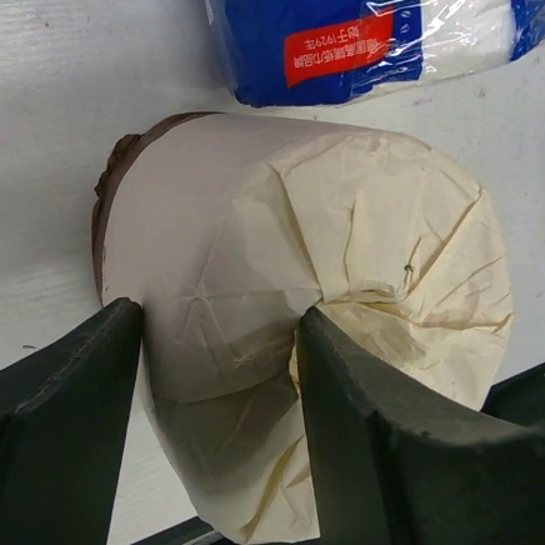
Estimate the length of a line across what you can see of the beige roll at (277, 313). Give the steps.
Actual size ≈ 10.5 cm
Endpoints: (144, 368), (497, 224)
Size in the image = √((497 - 144)² + (368 - 224)²) = 381 px
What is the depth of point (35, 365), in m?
0.10
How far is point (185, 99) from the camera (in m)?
0.22
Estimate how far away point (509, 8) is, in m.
0.15
